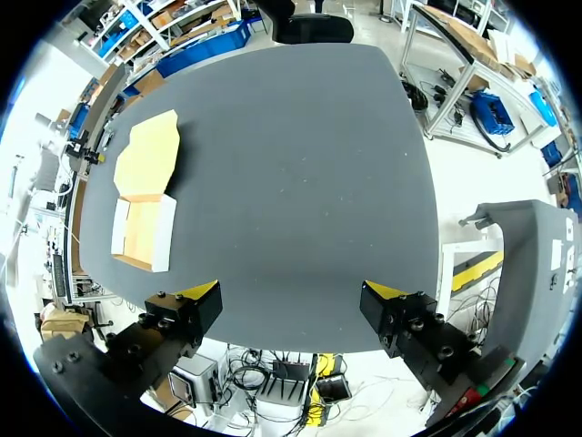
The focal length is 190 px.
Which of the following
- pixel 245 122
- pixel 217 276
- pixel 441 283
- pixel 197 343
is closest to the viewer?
pixel 197 343

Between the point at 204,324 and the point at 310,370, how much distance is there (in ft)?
3.590

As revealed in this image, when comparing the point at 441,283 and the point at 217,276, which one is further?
the point at 441,283

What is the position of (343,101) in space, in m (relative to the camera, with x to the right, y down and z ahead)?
(0.094, -0.220, 0.302)

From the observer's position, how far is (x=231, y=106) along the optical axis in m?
0.344

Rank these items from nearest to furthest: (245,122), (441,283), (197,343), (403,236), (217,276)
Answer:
(197,343) < (403,236) < (217,276) < (245,122) < (441,283)

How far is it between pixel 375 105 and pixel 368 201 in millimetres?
195

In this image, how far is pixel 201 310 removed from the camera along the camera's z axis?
80 mm

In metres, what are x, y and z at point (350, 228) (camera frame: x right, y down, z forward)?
(0.082, 0.014, 0.265)

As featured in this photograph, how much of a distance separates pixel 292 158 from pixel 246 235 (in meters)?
0.141

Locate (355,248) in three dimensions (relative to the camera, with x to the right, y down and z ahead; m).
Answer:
(0.088, 0.043, 0.260)

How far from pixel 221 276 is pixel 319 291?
0.157 metres

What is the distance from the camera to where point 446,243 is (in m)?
0.851

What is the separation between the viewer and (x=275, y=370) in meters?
0.828

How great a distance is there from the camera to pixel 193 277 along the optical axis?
295 millimetres

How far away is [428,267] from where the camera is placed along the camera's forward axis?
0.234 meters

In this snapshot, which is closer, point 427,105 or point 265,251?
point 265,251

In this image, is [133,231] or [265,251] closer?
[265,251]

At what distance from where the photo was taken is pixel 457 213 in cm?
85.9

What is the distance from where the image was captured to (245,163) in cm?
31.2

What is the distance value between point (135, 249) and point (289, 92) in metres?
0.486

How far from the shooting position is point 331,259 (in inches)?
10.36

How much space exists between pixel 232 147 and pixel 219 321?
12.23 inches
